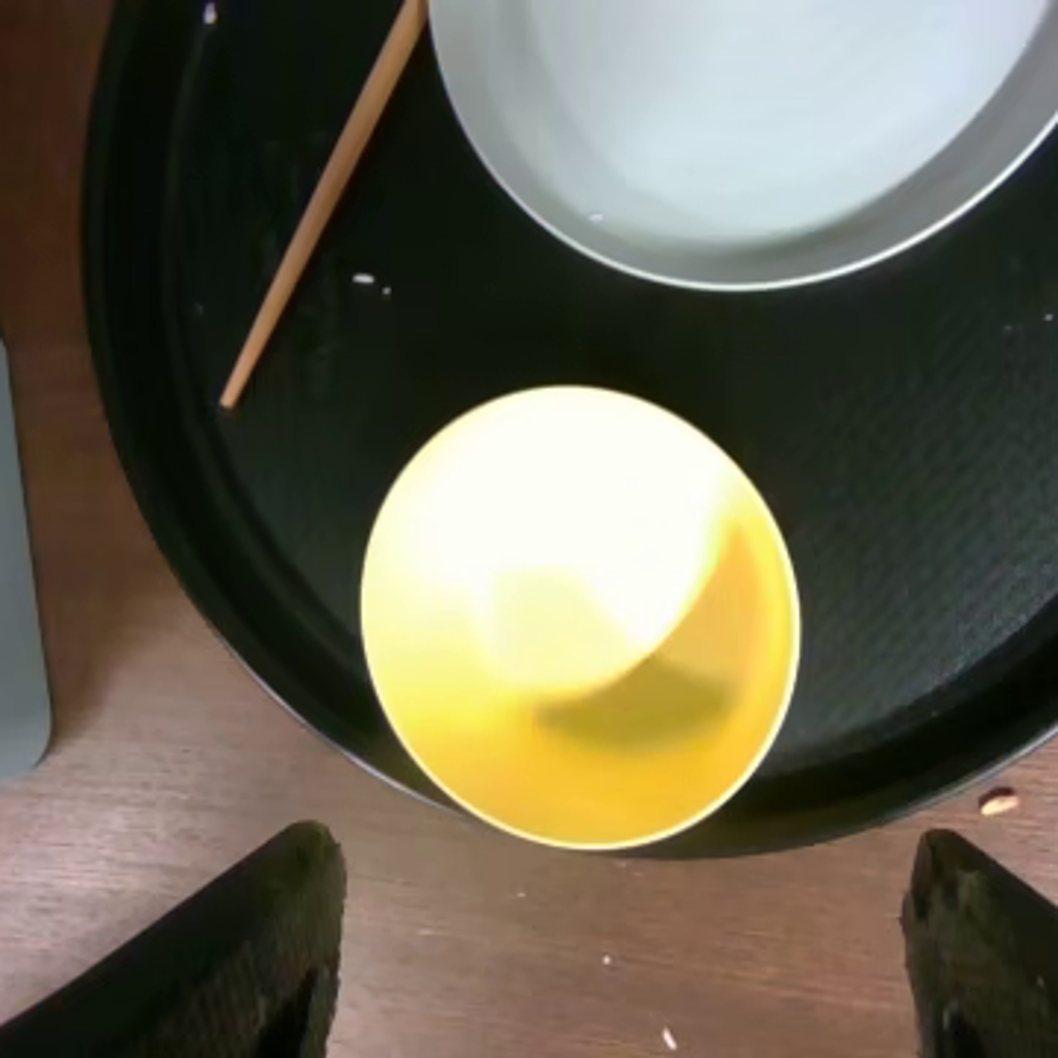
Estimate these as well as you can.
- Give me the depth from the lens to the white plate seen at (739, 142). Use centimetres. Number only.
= 27.2
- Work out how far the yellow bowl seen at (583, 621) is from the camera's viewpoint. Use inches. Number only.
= 11.3
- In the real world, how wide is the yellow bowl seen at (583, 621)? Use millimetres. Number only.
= 120
